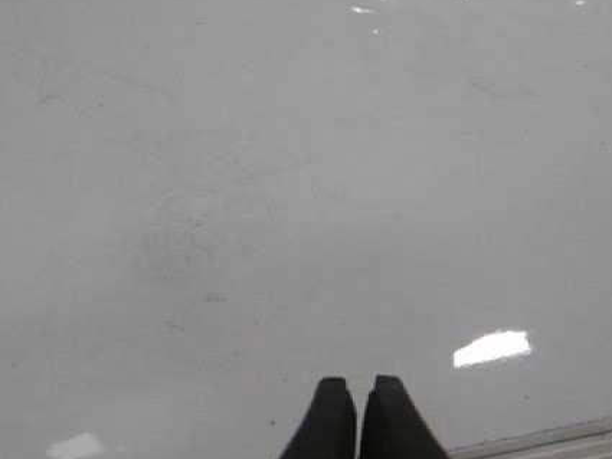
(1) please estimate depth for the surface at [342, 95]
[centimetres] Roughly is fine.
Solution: 19 cm
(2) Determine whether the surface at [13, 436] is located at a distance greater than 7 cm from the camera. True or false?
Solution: true
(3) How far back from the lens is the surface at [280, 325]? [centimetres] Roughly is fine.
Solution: 18 cm
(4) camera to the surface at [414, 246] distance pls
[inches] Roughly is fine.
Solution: 7 in
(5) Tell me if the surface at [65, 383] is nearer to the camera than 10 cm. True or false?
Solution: false
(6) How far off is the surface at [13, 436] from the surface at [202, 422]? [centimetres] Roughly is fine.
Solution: 5 cm
